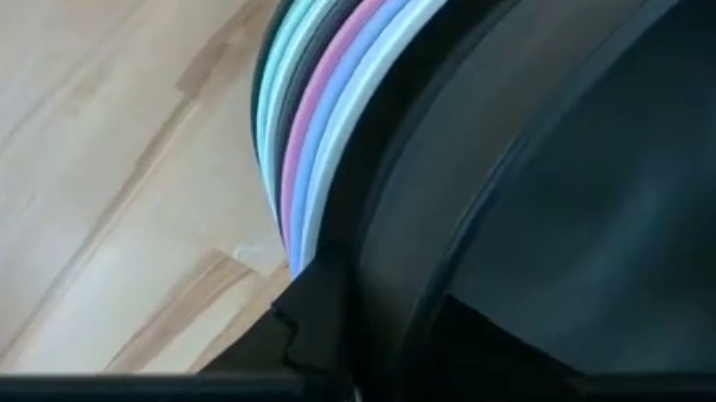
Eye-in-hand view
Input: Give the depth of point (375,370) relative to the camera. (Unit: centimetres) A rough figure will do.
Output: 8 cm
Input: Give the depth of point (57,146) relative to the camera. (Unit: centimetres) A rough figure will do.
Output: 24 cm
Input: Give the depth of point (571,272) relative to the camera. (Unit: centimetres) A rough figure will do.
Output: 14 cm
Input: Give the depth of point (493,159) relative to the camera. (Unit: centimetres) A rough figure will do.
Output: 7 cm
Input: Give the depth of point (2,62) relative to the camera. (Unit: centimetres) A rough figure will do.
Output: 22 cm
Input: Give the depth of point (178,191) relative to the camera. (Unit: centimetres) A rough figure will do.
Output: 27 cm
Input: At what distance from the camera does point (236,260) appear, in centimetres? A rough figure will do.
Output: 30 cm
